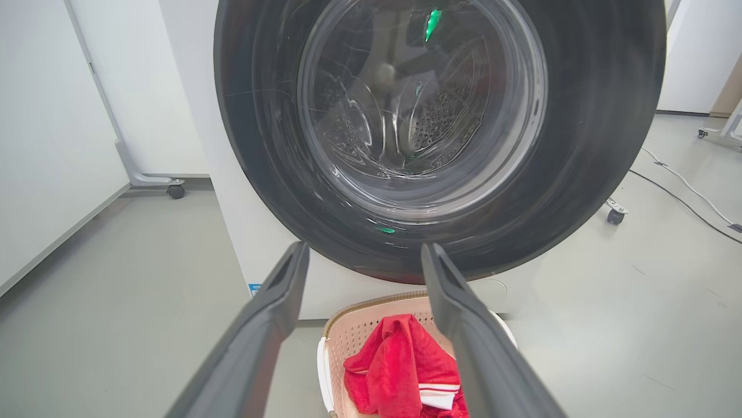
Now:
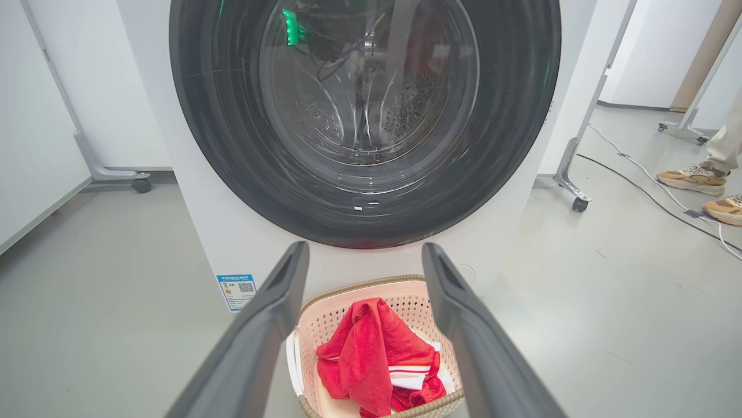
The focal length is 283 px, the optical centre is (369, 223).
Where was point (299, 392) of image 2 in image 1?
[330, 408]
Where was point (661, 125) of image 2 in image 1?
[700, 132]
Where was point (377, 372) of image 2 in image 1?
[407, 390]
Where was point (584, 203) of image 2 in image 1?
[620, 215]
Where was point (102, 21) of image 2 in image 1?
[143, 37]
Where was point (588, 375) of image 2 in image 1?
[626, 400]
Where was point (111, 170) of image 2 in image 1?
[148, 176]
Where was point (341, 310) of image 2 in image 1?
[369, 323]
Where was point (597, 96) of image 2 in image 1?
hidden
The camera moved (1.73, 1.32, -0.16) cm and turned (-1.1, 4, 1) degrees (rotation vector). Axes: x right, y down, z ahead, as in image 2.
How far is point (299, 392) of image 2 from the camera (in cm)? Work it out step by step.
Match in image 1: (330, 408)
Lens distortion: small
Corrected for the turn = (330, 408) rotated by (1.1, -4, -1) degrees = (313, 403)
Shift in x = 313 - 299 = 14 px
Pixels from centre = 313 - 369 = -56 px
Depth = (focal length * move right - pixels from centre * move ahead) / shift = (283 * 1.73 - (-56) * (-0.16)) / 14 = (489.59 - 8.96) / 14 = 480.63 / 14 = 34.3 cm
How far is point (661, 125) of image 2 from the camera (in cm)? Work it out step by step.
Match in image 1: (700, 132)
Lens distortion: too large to triangulate
Estimated depth ~ 213.7 cm
